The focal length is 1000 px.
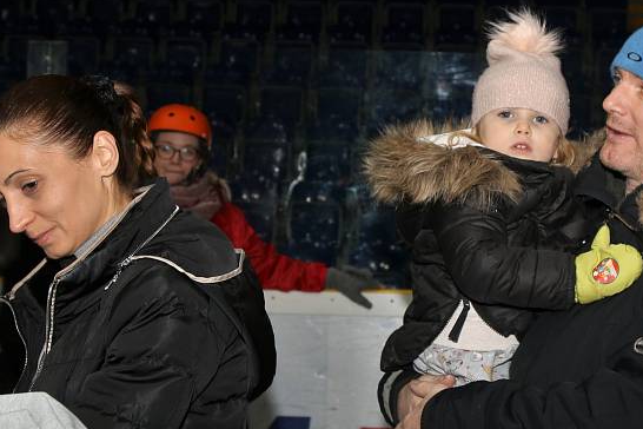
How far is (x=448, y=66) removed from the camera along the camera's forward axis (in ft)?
26.1

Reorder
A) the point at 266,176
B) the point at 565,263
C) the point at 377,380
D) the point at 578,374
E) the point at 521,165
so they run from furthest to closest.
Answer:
1. the point at 266,176
2. the point at 377,380
3. the point at 521,165
4. the point at 565,263
5. the point at 578,374

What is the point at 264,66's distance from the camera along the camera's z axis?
905cm

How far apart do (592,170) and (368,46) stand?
7.03 meters

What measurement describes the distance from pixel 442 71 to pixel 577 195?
601 centimetres

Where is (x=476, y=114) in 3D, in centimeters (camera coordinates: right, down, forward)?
(41, -26, 262)

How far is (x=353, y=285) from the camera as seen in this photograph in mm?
4137

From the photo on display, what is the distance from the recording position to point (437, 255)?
7.69 feet

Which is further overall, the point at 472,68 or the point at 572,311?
the point at 472,68

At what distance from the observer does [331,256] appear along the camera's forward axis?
7.12 metres

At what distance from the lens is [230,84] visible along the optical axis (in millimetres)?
8655

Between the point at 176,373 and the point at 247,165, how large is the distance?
645 cm

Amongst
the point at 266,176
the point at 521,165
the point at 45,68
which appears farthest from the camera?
the point at 266,176

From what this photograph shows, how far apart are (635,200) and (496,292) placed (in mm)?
401

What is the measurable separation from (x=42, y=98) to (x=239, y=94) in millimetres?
6963

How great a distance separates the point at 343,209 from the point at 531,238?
204 inches

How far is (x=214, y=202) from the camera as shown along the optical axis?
4531 mm

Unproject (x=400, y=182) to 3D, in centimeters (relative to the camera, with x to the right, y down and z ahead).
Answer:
(19, -8, 237)

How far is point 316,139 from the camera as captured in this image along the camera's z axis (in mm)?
8045

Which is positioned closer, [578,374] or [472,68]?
[578,374]

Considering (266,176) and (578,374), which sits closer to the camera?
(578,374)

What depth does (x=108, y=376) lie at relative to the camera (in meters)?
1.45

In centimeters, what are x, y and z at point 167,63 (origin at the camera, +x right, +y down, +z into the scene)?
(-141, -140, 923)
